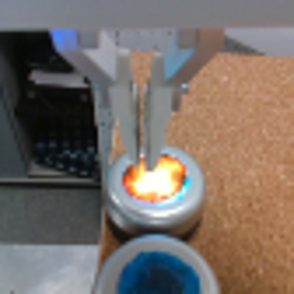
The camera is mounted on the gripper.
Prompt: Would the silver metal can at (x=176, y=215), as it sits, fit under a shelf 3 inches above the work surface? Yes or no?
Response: Yes.

